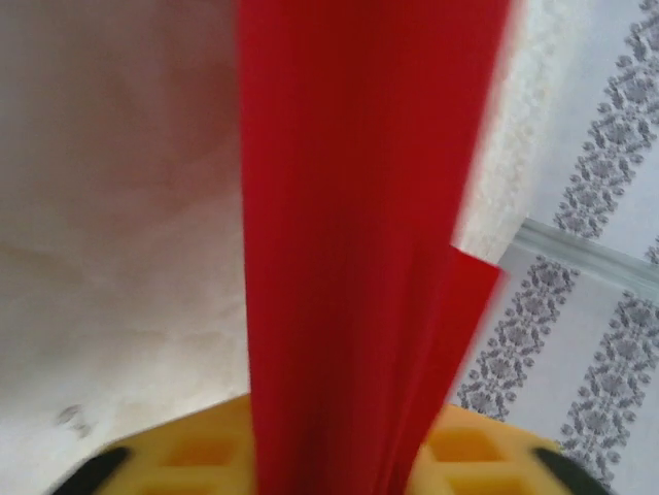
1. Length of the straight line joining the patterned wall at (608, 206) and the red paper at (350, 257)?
About 66.0 centimetres apart.
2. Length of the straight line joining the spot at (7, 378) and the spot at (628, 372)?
About 69.8 centimetres apart.
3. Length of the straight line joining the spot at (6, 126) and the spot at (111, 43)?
About 2.4 centimetres apart.
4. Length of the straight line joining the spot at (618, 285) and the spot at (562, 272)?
About 8.0 centimetres apart.
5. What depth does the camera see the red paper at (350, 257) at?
I'd estimate 7.0 centimetres.
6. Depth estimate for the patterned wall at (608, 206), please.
58.7 centimetres from the camera.
